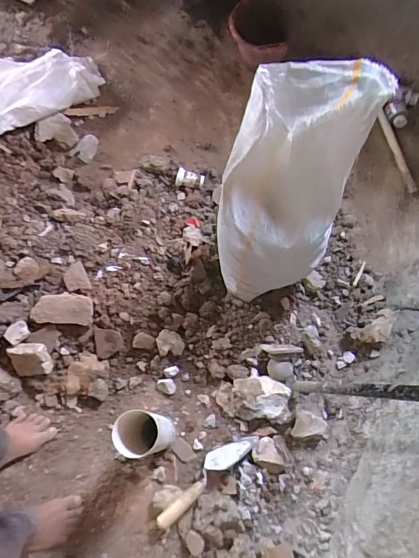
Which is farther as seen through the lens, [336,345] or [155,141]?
[155,141]

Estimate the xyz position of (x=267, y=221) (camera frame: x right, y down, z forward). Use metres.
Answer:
(0.123, -0.121, 0.865)

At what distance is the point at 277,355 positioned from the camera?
40.68 inches

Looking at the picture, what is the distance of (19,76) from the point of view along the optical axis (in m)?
1.148

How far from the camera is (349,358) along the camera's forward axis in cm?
108.5

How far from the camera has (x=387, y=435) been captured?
2.975ft

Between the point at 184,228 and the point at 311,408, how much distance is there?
59.3 cm

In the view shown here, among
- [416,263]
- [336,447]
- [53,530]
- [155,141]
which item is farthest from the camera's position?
[155,141]

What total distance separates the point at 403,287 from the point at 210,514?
753 mm

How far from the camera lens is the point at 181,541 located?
93.5 centimetres

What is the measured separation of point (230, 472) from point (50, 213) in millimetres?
843

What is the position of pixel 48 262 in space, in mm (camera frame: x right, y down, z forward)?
(-431, -45, 1103)

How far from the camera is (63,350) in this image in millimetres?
1076

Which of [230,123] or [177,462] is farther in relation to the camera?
[230,123]

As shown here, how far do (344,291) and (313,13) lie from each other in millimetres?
817

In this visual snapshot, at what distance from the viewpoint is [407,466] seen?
77.1cm

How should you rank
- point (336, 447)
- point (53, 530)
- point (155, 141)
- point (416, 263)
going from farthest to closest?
point (155, 141) → point (416, 263) → point (336, 447) → point (53, 530)

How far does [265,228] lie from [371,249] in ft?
1.483

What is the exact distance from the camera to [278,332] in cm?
108.3

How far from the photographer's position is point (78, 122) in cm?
128.8

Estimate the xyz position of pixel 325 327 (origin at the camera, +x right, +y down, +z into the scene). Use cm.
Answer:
(31.7, 13.1, 112.1)

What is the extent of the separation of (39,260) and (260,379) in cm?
66.2

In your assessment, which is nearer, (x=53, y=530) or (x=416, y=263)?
(x=53, y=530)
